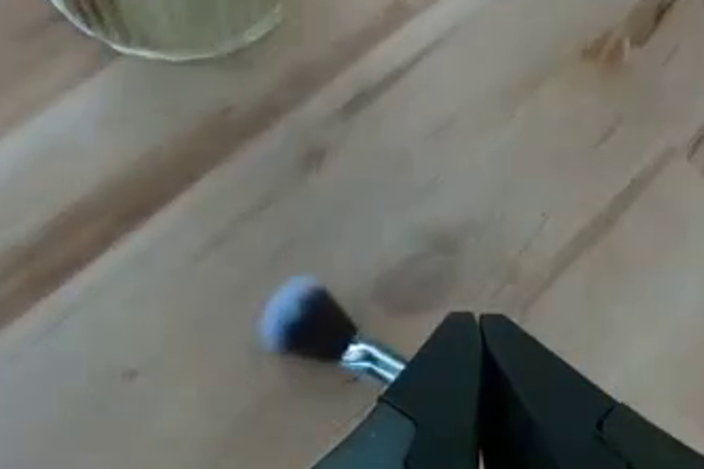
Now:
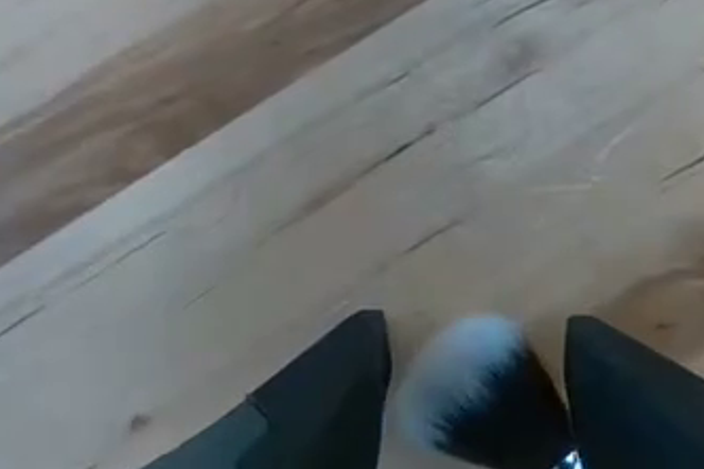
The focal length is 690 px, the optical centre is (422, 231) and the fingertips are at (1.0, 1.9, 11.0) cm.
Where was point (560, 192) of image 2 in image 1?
[345, 219]
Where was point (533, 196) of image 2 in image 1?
[332, 223]
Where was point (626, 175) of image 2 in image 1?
[382, 206]
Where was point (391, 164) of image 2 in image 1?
[251, 216]
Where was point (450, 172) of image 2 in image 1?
[283, 217]
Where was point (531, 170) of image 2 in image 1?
[328, 211]
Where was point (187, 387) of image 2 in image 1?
[155, 350]
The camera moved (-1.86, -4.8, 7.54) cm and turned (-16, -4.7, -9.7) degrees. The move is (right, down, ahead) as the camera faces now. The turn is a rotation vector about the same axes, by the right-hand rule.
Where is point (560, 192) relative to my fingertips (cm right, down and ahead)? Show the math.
Same point in image 1: (345, 219)
Lens distortion: small
Without the rotation = (345, 219) rotated by (16, 4.7, 9.7) degrees = (420, 13)
Shift in y = 13 - 192 = -179 px
Pixels from centre = 13 - 231 = -218 px
Depth = (focal length * move down - pixels from centre * move ahead) / shift = (690 * (-4.8) - (-218) * 7.54) / (-179) = (-3312 - (-1643.72)) / (-179) = -1668.28 / (-179) = 9.3 cm
Right of the camera = (x - centre x) * depth / focal length = (560 - 422) * 9.3 / 690 = 1.9 cm
Down from the camera = (y - centre y) * depth / focal length = (192 - 231) * 9.3 / 690 = -0.5 cm
Offset = (right, down, depth) - fingertips = (1.9, -0.5, 9.3) - (1.0, 1.9, 11.0) = (0.9, -2.4, -1.7) cm
Between the fingers? no
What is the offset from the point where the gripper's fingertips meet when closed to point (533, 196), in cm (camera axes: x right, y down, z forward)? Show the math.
Same point in image 1: (332, 223)
Lens distortion: small
Without the rotation = (332, 223) rotated by (16, 4.7, 9.7) degrees = (406, 15)
Shift in y = 15 - 196 = -181 px
Pixels from centre = 15 - 231 = -216 px
Depth = (focal length * move down - pixels from centre * move ahead) / shift = (690 * (-4.8) - (-216) * 7.54) / (-181) = (-3312 - (-1628.64)) / (-181) = -1683.36 / (-181) = 9.3 cm
Right of the camera = (x - centre x) * depth / focal length = (533 - 422) * 9.3 / 690 = 1.5 cm
Down from the camera = (y - centre y) * depth / focal length = (196 - 231) * 9.3 / 690 = -0.5 cm
Offset = (right, down, depth) - fingertips = (1.5, -0.5, 9.3) - (1.0, 1.9, 11.0) = (0.5, -2.4, -1.7) cm
Between the fingers? no
